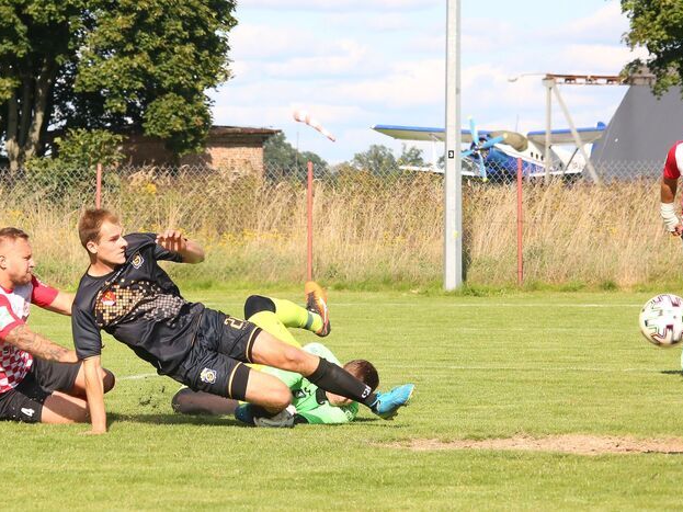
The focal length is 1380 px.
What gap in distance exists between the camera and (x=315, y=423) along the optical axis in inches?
350

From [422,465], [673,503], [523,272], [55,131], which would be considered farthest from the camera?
[55,131]

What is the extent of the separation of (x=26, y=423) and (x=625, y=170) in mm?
18885

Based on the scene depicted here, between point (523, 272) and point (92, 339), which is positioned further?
point (523, 272)

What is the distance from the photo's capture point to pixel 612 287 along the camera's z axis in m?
23.6

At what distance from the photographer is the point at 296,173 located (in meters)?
25.8

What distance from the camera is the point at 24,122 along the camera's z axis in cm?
4340

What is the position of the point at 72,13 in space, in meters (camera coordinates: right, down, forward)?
(-7.80, -7.04, 40.11)

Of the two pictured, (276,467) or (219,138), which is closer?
(276,467)

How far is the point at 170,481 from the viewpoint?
6.60 m

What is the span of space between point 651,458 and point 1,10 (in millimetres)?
34470

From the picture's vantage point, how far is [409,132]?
63.3m

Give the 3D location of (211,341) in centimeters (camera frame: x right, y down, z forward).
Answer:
(-80, 53, 848)

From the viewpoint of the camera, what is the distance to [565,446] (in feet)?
25.2

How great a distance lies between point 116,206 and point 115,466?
18753mm

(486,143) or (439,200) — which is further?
(486,143)

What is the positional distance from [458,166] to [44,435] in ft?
50.2

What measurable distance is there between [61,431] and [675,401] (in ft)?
13.9

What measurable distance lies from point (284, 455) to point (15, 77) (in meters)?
35.8

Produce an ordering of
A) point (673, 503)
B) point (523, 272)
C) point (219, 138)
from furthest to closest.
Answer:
point (219, 138) → point (523, 272) → point (673, 503)

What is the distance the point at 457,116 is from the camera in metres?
23.1

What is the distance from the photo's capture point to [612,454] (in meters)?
7.27

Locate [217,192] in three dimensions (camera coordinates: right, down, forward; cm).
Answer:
(-234, -120, 2603)
